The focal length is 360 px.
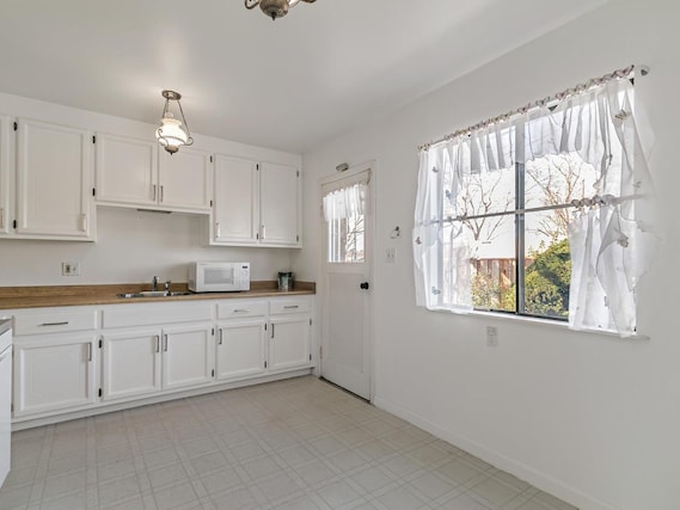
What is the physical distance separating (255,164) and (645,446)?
12.4 ft

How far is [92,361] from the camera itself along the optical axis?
9.51ft

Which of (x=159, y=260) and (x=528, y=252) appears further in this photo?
(x=159, y=260)

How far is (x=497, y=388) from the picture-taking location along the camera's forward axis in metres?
2.16

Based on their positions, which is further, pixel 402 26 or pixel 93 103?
pixel 93 103

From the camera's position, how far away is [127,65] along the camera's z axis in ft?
7.85

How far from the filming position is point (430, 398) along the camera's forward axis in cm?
260

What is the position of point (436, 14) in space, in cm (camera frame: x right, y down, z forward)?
(50, -124, 185)

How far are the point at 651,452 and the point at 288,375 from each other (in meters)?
3.08

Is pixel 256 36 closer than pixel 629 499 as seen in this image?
No

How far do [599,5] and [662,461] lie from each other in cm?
213

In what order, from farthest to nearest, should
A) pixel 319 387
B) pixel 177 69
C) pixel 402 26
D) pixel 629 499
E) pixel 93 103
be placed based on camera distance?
1. pixel 319 387
2. pixel 93 103
3. pixel 177 69
4. pixel 402 26
5. pixel 629 499

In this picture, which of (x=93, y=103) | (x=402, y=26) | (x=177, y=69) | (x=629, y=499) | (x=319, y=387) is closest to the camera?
(x=629, y=499)

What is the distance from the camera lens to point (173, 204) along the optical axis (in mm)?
3488

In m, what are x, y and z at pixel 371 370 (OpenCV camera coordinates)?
(0.28, 1.02, 3.18)

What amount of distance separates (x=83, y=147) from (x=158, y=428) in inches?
92.4

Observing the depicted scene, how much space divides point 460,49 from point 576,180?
1029 mm

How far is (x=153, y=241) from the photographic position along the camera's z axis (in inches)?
146

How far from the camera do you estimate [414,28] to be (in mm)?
1962

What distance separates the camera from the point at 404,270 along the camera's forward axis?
285 cm

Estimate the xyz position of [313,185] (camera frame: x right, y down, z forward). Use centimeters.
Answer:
(-29, -78, 407)

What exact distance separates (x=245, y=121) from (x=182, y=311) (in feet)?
5.89

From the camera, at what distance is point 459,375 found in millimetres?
2388
